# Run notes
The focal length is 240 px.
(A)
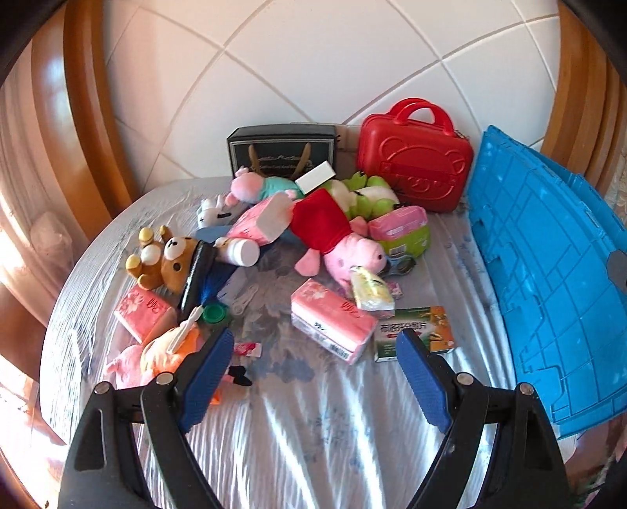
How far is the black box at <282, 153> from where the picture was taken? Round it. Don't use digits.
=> Fifty-five centimetres.
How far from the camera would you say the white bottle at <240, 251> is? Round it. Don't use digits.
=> Thirty-six centimetres.
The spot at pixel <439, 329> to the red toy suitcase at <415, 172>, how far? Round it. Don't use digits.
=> Thirty-seven centimetres.
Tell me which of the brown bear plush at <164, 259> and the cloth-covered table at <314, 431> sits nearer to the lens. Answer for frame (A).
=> The cloth-covered table.
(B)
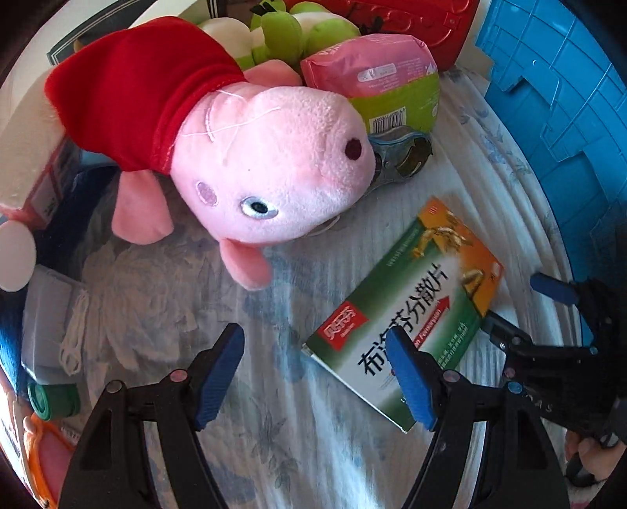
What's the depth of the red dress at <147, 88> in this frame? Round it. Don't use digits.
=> Six centimetres.
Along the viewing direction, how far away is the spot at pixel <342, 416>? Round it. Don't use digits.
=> Twelve centimetres.
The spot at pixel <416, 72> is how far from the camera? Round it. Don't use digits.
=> Thirteen centimetres.
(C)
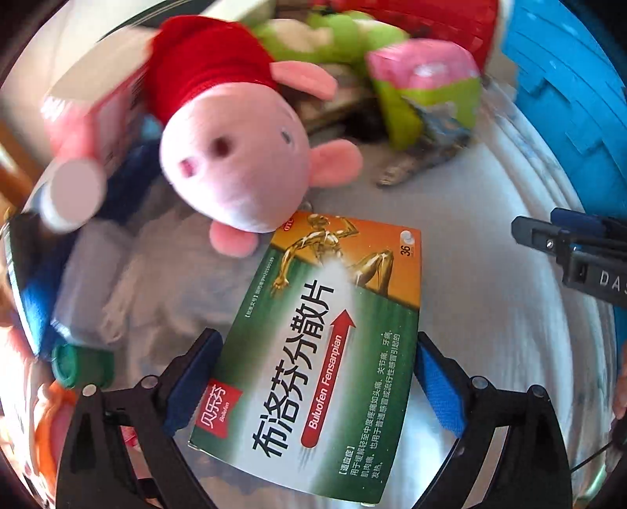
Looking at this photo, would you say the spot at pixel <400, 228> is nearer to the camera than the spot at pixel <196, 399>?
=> No.
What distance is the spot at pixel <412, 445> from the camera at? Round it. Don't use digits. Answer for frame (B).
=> Eleven centimetres.
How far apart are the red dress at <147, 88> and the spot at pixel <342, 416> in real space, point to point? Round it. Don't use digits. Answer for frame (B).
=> Nineteen centimetres.
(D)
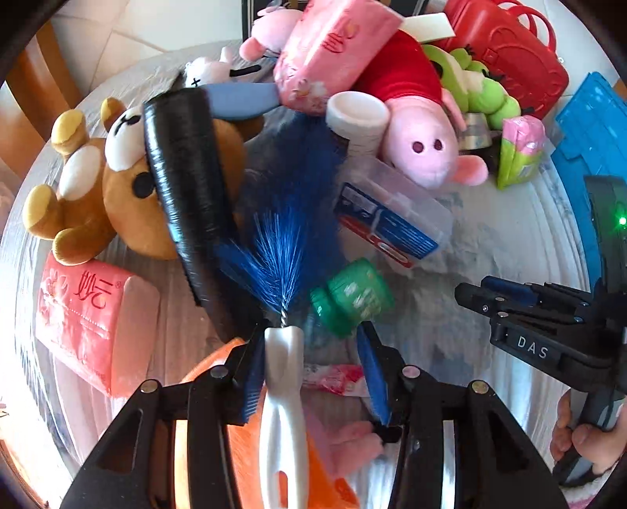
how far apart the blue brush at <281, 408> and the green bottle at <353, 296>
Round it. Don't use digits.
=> Seven centimetres.
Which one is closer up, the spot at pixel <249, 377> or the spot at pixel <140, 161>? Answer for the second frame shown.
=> The spot at pixel <140, 161>.
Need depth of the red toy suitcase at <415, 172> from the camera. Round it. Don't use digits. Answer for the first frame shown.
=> Fifty-one centimetres.
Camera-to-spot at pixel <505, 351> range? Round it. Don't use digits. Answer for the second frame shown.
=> Twelve centimetres.
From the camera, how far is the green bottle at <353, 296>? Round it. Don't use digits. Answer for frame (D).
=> Fourteen centimetres.
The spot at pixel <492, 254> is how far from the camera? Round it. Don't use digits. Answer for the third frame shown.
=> Thirteen centimetres.
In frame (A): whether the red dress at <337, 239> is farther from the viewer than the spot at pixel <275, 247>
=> No.
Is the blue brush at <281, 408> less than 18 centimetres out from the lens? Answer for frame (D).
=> Yes.
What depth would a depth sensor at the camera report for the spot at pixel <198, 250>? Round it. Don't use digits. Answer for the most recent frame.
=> Eleven centimetres.
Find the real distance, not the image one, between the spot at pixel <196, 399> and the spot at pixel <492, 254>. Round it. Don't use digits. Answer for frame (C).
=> Nineteen centimetres.
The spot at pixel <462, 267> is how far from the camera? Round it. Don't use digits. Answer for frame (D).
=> Twenty centimetres.
